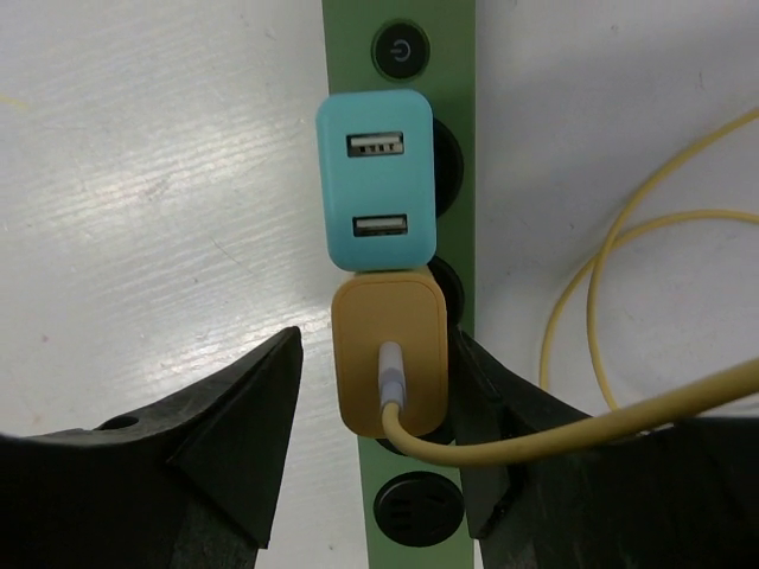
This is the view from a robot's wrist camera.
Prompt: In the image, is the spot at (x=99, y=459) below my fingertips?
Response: Yes.

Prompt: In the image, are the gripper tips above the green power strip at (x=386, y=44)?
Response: No.

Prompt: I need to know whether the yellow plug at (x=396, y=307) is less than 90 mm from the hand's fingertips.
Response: yes

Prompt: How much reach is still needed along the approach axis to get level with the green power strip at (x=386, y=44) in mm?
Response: 57 mm forward.

